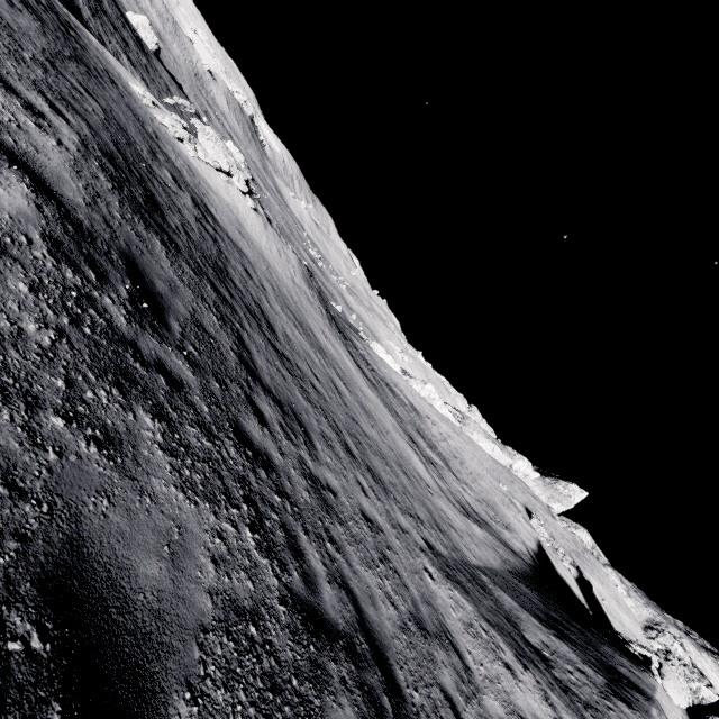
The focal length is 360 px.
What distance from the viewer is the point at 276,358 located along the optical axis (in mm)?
8953

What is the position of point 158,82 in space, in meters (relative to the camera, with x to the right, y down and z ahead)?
(-27.12, -37.46, 48.62)

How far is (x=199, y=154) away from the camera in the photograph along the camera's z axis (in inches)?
678

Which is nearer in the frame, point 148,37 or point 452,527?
point 452,527

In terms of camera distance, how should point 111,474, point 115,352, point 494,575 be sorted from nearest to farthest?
point 111,474 < point 115,352 < point 494,575

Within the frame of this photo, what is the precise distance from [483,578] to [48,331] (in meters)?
15.3

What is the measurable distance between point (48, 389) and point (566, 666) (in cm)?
1649

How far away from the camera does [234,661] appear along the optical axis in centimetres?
265

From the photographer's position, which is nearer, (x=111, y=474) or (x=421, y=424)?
(x=111, y=474)

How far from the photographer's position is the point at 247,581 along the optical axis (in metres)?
3.29

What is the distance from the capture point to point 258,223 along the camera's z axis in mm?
19266

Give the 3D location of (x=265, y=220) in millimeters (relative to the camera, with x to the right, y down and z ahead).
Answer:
(-5443, -8050, 20859)

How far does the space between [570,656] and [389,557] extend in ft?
34.4

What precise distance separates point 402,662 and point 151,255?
7.26 m

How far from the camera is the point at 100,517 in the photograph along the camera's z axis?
2336 millimetres

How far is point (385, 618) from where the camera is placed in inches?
227

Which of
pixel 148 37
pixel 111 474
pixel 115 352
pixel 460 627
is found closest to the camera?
pixel 111 474

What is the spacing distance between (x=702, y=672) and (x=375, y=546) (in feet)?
146

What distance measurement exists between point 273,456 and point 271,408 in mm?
1323

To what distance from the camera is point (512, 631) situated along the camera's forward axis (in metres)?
11.1

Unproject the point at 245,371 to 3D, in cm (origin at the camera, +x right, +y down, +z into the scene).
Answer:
(-205, 21, 646)

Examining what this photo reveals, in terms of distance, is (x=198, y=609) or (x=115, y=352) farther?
(x=115, y=352)

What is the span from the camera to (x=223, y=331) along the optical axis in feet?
21.5
